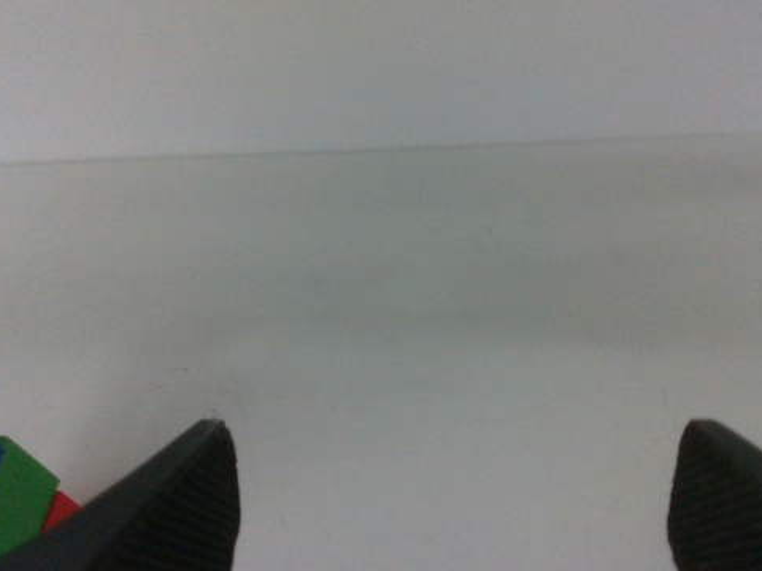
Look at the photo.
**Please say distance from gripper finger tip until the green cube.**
29.9 centimetres.

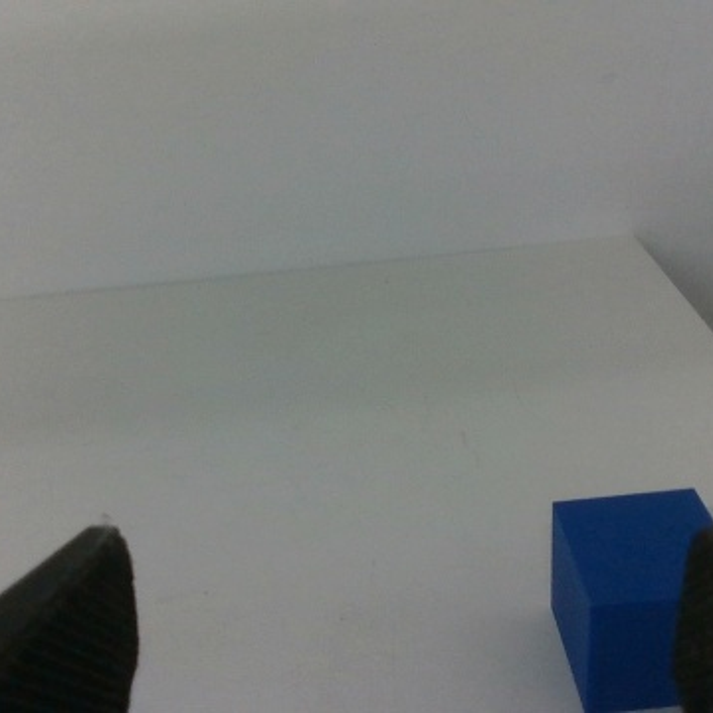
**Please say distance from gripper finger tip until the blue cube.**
19.0 centimetres.

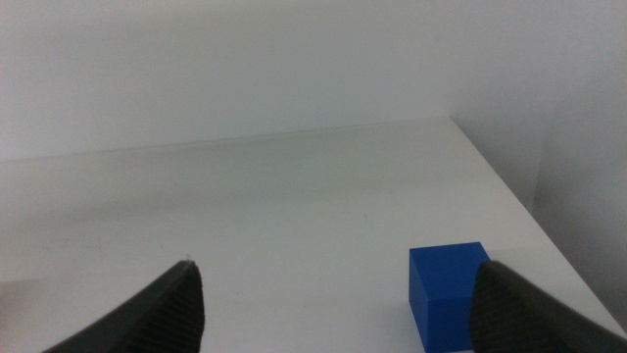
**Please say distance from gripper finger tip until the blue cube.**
18.9 centimetres.

